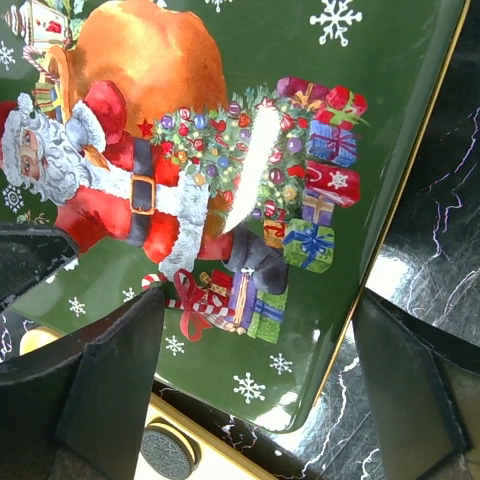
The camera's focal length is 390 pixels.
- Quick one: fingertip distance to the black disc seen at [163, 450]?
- 0.185 m
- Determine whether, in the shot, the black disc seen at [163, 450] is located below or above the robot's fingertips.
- below
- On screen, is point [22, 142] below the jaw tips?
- no
